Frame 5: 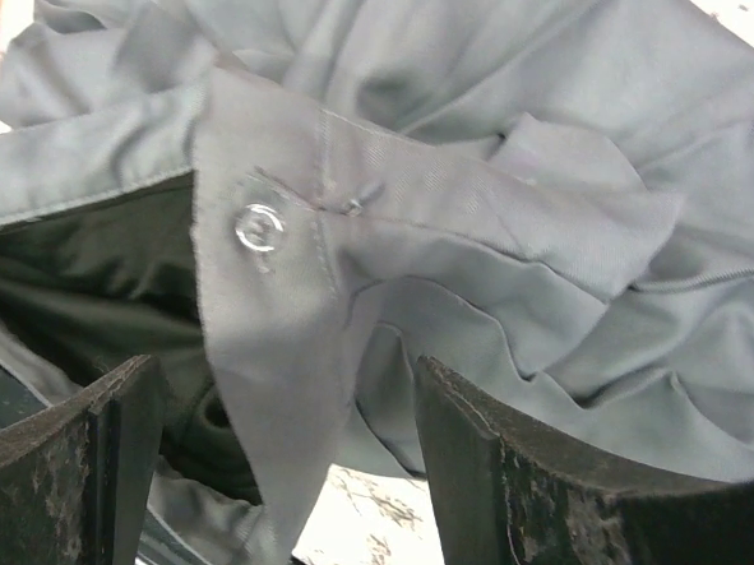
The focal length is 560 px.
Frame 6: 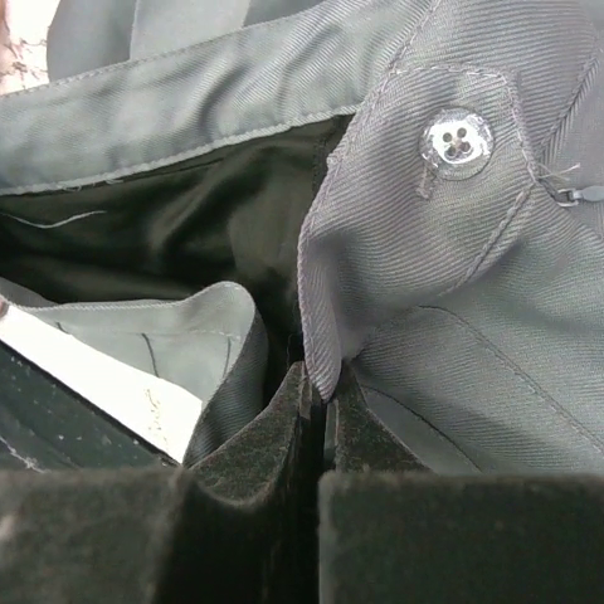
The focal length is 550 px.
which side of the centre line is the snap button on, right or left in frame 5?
left
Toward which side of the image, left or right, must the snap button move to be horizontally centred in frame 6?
left
